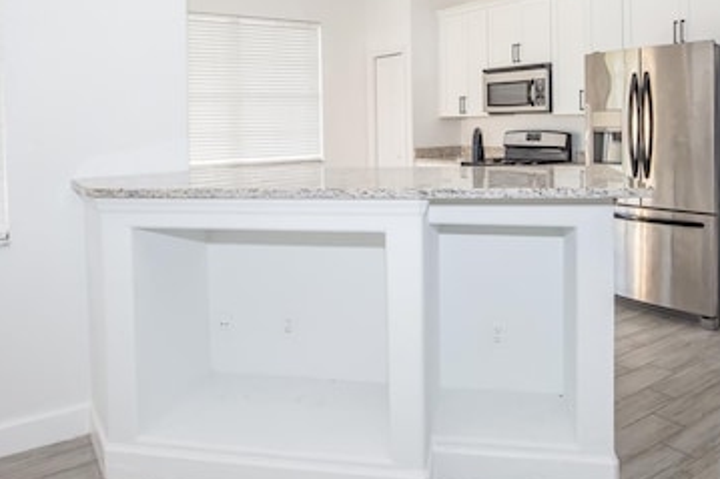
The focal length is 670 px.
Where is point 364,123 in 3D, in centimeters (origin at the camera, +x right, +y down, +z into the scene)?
(5, -122, 686)

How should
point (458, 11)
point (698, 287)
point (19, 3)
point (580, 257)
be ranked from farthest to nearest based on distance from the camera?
point (458, 11)
point (698, 287)
point (19, 3)
point (580, 257)

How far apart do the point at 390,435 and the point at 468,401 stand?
0.46m

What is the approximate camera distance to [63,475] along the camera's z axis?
2.58m

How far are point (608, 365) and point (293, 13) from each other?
16.8 feet

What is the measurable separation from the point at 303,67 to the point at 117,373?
4621 mm

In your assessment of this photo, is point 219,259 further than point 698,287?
No

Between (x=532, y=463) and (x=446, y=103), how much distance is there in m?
4.57

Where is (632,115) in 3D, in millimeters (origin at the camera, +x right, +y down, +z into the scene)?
(1742, -797, 4123)

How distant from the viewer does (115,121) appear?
283 centimetres

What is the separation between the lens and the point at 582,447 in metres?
2.27

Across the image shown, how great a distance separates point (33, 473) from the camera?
261cm

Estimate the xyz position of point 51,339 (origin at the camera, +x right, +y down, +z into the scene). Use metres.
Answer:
(-1.23, 0.39, 2.81)

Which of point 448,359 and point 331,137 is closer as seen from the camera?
point 448,359

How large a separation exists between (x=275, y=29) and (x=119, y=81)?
3.77 meters

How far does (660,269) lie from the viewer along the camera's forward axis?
413 cm

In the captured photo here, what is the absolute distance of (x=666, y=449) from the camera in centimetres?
256

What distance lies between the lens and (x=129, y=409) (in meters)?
2.48

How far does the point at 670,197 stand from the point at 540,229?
1.97m

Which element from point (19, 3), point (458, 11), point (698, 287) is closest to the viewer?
point (19, 3)

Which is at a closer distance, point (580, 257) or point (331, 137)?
point (580, 257)

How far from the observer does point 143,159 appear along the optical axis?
2906 millimetres

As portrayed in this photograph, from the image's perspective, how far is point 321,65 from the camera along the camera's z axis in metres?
6.57
